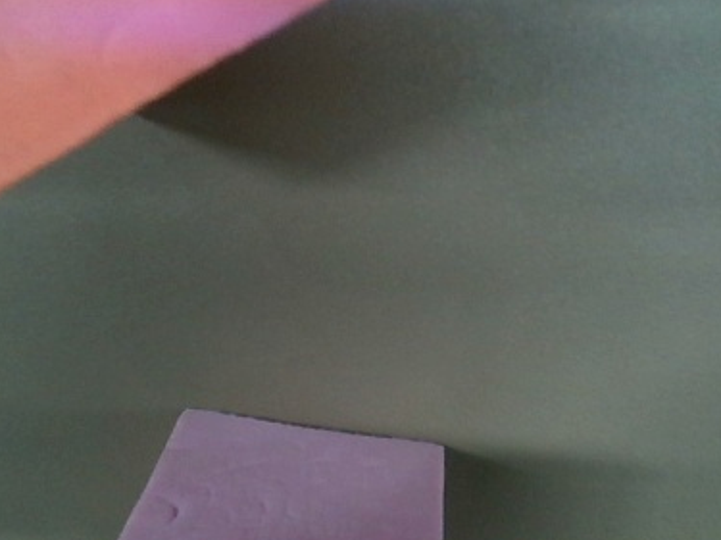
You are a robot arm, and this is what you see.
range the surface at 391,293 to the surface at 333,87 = 1.6 inches
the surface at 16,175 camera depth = 3.2 inches
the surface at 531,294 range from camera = 5.7 inches
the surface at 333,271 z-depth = 5.8 inches
